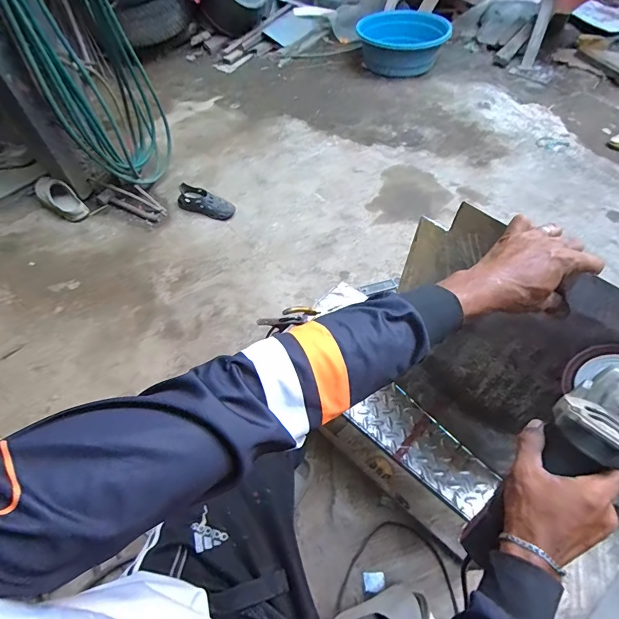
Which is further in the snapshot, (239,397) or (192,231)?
(192,231)

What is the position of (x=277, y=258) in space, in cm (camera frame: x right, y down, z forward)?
(-13.5, -21.5, 151.6)

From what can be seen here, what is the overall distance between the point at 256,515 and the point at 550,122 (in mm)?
2575

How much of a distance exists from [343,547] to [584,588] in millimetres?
584

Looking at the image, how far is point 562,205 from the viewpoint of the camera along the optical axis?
167.1 cm

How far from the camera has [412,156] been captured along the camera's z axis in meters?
1.948

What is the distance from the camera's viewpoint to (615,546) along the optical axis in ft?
3.012

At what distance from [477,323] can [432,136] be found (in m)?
1.832

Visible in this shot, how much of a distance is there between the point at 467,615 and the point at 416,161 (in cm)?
197.1

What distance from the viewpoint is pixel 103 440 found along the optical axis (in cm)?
21.9

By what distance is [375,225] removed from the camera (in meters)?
1.624

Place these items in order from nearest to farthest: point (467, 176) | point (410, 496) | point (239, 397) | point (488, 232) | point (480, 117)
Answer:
point (239, 397), point (488, 232), point (410, 496), point (467, 176), point (480, 117)

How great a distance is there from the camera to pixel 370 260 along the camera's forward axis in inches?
60.21

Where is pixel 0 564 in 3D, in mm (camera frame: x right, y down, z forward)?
(-153, 127, 178)

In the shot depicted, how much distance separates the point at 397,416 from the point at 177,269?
41.33 inches

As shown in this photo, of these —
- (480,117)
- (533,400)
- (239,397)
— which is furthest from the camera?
(480,117)

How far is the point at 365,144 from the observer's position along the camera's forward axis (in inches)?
80.00

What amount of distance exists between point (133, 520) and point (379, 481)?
928 mm

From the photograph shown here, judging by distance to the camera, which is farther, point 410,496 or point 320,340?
point 410,496

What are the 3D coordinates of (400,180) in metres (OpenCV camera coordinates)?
(0.460, -0.652, 1.819)

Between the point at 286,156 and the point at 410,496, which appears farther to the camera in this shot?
the point at 286,156

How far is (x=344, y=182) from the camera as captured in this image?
179.9 centimetres

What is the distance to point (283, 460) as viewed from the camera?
0.570 m
